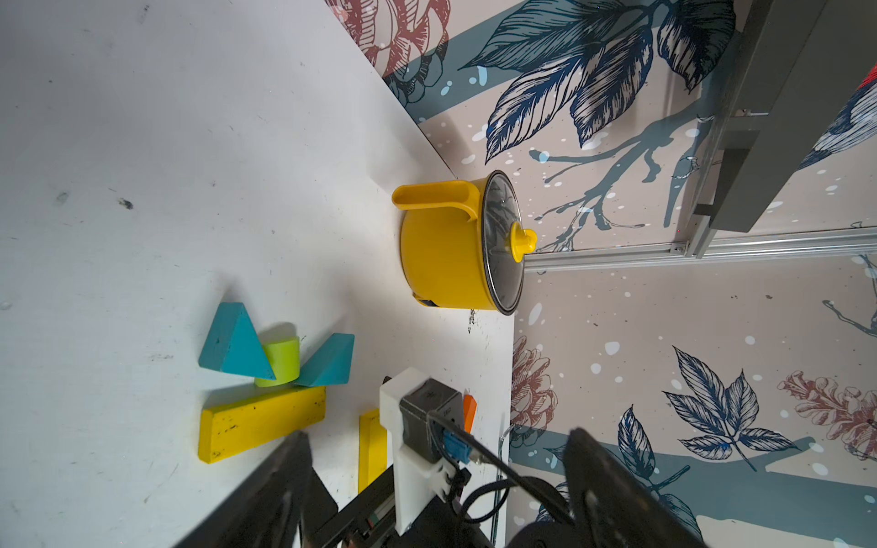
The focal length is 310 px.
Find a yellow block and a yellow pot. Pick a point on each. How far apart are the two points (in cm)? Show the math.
Yellow block: pixel (242, 425), depth ≈ 21.1 cm
Yellow pot: pixel (467, 242), depth ≈ 34.1 cm
Difference in the image plane ≈ 21.0 cm
Depth difference = 34.1 - 21.1 = 13.0 cm
Total distance = √(difference in the image plane² + depth difference²) = √(21.0² + 13.0²) = 24.7 cm
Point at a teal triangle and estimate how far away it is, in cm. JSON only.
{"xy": [233, 352], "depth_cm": 19.5}
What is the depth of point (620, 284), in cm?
80.7
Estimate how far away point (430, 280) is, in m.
0.39
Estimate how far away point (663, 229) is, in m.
0.71
